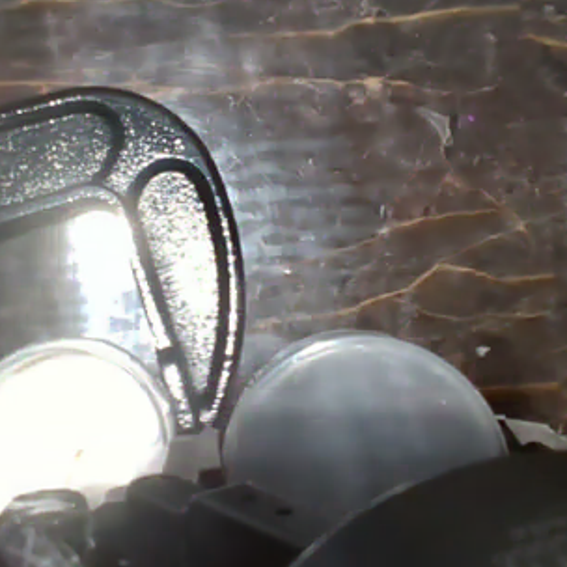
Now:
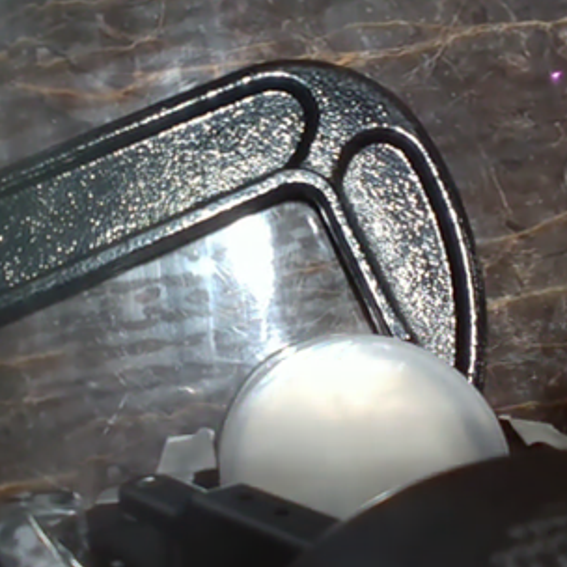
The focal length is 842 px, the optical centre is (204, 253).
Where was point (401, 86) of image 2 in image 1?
[206, 122]
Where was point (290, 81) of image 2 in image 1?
[102, 106]
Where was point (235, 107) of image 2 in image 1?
[53, 122]
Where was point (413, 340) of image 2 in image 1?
[177, 348]
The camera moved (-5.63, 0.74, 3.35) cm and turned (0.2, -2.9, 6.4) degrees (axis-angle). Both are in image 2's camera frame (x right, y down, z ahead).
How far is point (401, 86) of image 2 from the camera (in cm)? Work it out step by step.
In image 1: (206, 122)
Lens distortion: small
Corrected for the turn = (206, 122) rotated by (-0.2, 2.9, -6.4) degrees = (234, 123)
Parallax in x = 234 − 401 = -167 px
Pixels from centre = 234 − 204 = 30 px
Depth = (focal length × move right − pixels from centre × move ahead) / parallax = (842 × (-5.63) − 30 × 3.35) / (-167) = (-4740.46 − 100.5) / (-167) = -4840.96 / (-167) = 29.0 cm
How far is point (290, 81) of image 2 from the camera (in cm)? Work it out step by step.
In image 1: (102, 106)
Lens distortion: small
Corrected for the turn = (102, 106) rotated by (-0.2, 2.9, -6.4) degrees = (130, 120)
Parallax in x = 130 − 290 = -160 px
Pixels from centre = 130 − 204 = -74 px
Depth = (focal length × move right − pixels from centre × move ahead) / parallax = (842 × (-5.63) − (-74) × 3.35) / (-160) = (-4740.46 − (-247.9)) / (-160) = -4492.56 / (-160) = 28.1 cm
